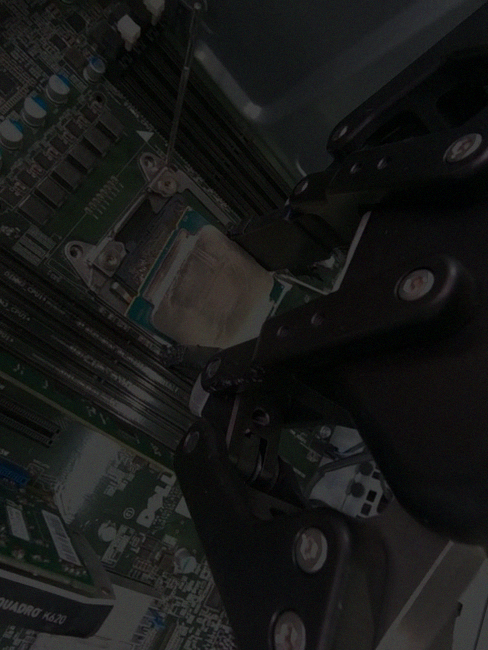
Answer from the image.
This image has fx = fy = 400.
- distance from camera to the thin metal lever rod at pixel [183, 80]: 19.4 centimetres
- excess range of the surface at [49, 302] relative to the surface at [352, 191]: 7.1 centimetres
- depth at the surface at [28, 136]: 15.9 centimetres
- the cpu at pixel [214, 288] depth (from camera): 14.3 centimetres
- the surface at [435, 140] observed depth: 7.4 centimetres
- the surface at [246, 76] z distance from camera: 20.5 centimetres
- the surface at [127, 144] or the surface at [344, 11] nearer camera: The surface at [344, 11]
